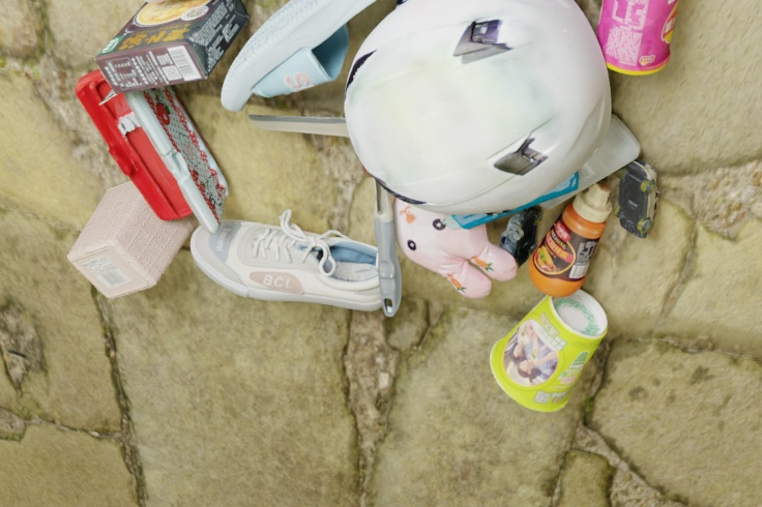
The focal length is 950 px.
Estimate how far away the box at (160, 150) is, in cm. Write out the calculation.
Edge pixels: (96, 69), (182, 218)
Actual span ≈ 18.5 cm
Apparent span = √((182 − 96)² + (218 − 69)²) = 172 px
Distance = focal length × actual span ÷ apparent span = 950 × 18.5 ÷ 172 = 102.2 cm
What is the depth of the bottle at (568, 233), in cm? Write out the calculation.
Edge pixels: (599, 182), (553, 296)
Actual span ≈ 13.5 cm
Apparent span = √((599 − 553)² + (296 − 182)²) = 123 px
Distance = focal length × actual span ÷ apparent span = 950 × 13.5 ÷ 123 = 104.3 cm
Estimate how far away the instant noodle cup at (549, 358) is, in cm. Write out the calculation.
Edge pixels: (583, 290), (519, 403)
Actual span ≈ 15.5 cm
Apparent span = √((583 − 519)² + (403 − 290)²) = 130 px
Distance = focal length × actual span ÷ apparent span = 950 × 15.5 ÷ 130 = 113.3 cm
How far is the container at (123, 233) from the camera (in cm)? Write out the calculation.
Edge pixels: (150, 207), (99, 292)
Actual span ≈ 11.7 cm
Apparent span = √((150 − 99)² + (292 − 207)²) = 99 px
Distance = focal length × actual span ÷ apparent span = 950 × 11.7 ÷ 99 = 112.3 cm
